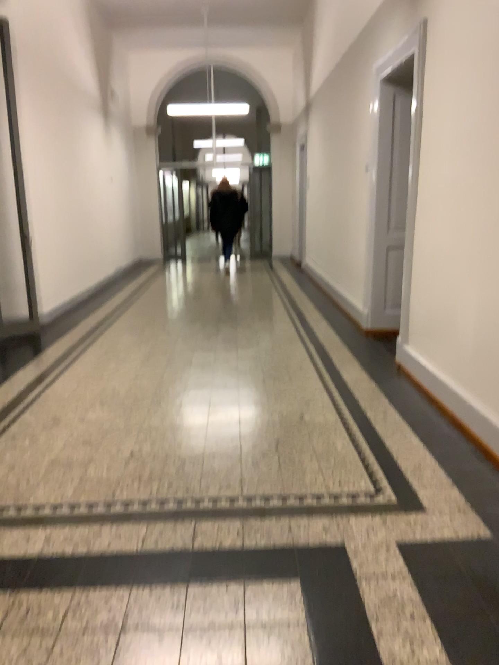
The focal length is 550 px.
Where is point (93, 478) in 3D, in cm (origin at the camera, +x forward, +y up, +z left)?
(273, -76, 76)

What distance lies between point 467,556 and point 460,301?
1.59 m

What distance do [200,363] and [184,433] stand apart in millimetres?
1422

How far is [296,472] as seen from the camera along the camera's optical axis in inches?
108

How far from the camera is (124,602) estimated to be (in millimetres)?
1871

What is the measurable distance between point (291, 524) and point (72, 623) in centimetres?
92

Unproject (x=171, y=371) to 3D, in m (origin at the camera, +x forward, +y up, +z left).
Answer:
(4.44, -0.37, 0.62)

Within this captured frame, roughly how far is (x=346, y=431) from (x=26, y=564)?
182 cm

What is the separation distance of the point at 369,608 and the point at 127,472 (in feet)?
4.58

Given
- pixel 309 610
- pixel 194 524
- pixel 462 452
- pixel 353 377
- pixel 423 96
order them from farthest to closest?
1. pixel 353 377
2. pixel 423 96
3. pixel 462 452
4. pixel 194 524
5. pixel 309 610

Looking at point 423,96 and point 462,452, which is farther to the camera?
point 423,96

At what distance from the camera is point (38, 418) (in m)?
3.51

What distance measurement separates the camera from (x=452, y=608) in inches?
71.7

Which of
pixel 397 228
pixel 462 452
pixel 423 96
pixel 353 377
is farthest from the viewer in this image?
pixel 397 228

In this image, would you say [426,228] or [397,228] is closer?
[426,228]

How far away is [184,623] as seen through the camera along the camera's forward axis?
1773 millimetres

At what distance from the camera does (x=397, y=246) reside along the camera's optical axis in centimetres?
485

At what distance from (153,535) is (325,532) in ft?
2.29

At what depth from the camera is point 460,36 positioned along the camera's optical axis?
319 centimetres

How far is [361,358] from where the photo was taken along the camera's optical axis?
15.1ft

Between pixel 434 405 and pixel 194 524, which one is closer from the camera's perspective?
pixel 194 524

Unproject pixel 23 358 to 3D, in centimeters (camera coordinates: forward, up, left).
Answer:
(498, -30, 203)

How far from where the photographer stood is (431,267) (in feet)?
11.9
